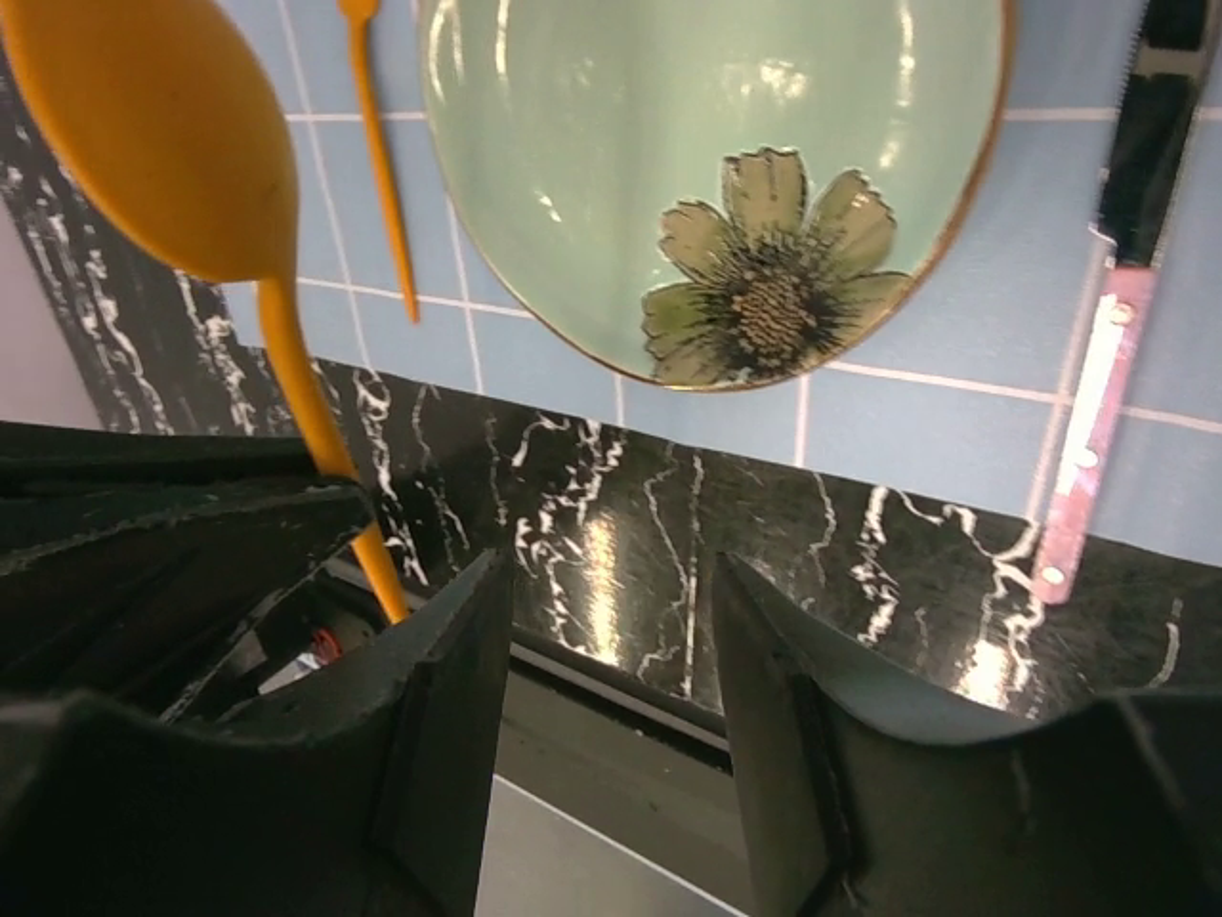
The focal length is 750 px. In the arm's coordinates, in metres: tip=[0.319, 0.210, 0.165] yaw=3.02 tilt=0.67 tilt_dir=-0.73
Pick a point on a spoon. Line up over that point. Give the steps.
Spoon: pixel (149, 96)
Spot straight below the gripper: (828, 364)
Error right in the image ≈ -0.028 m
Error up in the image ≈ 0.086 m
Image right, in the arm's axes = (cos(yaw), sin(yaw)) = (cos(3.02), sin(3.02)) = (-0.993, 0.121)
Image up, in the arm's axes = (-sin(yaw), cos(yaw)) = (-0.121, -0.993)
Move = error right * image right + error up * image up = -0.028 * (-0.993, 0.121) + 0.086 * (-0.121, -0.993) = (0.017, -0.089) m
Target = tip + move = (0.319, 0.210) + (0.017, -0.089) = (0.336, 0.121) m
Length of the move = sqrt(0.017^2 + (-0.089)^2) = 0.091 m
Already lined up (within 0.02 m)? 0.091 >= 0.02, so no
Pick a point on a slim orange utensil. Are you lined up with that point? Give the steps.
Slim orange utensil: pixel (392, 211)
Spot straight below the gripper: (828, 364)
Error right in the image ≈ -0.214 m
Error up in the image ≈ 0.027 m
Image right, in the arm's axes = (cos(yaw), sin(yaw)) = (cos(3.02), sin(3.02)) = (-0.993, 0.121)
Image up, in the arm's axes = (-sin(yaw), cos(yaw)) = (-0.121, -0.993)
Move = error right * image right + error up * image up = -0.214 * (-0.993, 0.121) + 0.027 * (-0.121, -0.993) = (0.209, -0.053) m
Target = tip + move = (0.319, 0.210) + (0.209, -0.053) = (0.528, 0.157) m
Length of the move = sqrt(0.209^2 + (-0.053)^2) = 0.216 m
Lined up (within 0.02 m)? 0.216 >= 0.02, so no
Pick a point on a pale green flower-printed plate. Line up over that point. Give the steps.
Pale green flower-printed plate: pixel (711, 186)
Spot straight below the gripper: (828, 364)
Error right in the image ≈ -0.052 m
Error up in the image ≈ 0.049 m
Image right, in the arm's axes = (cos(yaw), sin(yaw)) = (cos(3.02), sin(3.02)) = (-0.993, 0.121)
Image up, in the arm's axes = (-sin(yaw), cos(yaw)) = (-0.121, -0.993)
Move = error right * image right + error up * image up = -0.052 * (-0.993, 0.121) + 0.049 * (-0.121, -0.993) = (0.046, -0.055) m
Target = tip + move = (0.319, 0.210) + (0.046, -0.055) = (0.365, 0.155) m
Length of the move = sqrt(0.046^2 + (-0.055)^2) = 0.072 m
Already lined up (within 0.02 m)? 0.072 >= 0.02, so no
